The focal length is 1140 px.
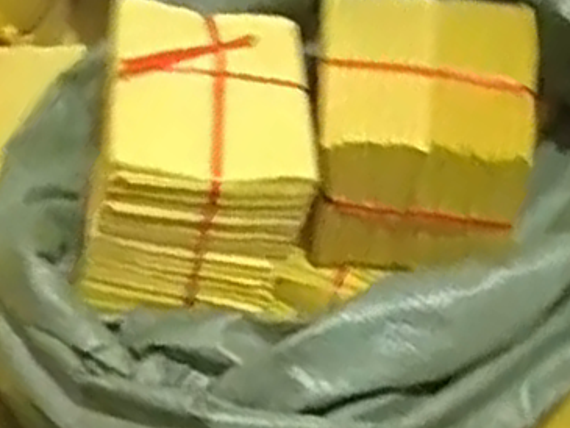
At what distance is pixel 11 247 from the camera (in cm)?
76.8

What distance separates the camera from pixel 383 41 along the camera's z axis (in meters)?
0.803

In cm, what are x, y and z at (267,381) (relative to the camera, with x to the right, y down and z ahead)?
(-1.0, 10.2, 69.3)

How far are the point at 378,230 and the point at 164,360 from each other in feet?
0.553

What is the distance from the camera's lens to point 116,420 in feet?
2.225

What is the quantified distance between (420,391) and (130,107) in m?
0.251

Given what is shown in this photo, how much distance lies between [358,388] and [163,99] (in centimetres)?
21.5

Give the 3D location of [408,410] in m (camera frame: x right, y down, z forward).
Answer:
(0.076, 0.120, 0.699)

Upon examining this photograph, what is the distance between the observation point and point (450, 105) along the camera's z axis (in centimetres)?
75.1

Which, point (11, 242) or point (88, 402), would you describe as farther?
point (11, 242)

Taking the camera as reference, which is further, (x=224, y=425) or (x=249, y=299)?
(x=249, y=299)

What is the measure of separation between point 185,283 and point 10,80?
0.476 m

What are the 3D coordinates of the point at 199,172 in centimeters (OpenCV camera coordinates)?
(-5.1, -2.5, 67.6)

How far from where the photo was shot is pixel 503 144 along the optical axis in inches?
28.69

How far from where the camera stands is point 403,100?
75.8cm

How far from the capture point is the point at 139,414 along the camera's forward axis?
2.224ft

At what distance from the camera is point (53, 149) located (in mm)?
822

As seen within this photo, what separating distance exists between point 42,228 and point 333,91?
0.697 feet

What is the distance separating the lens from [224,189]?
2.198ft

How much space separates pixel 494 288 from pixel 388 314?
2.75 inches
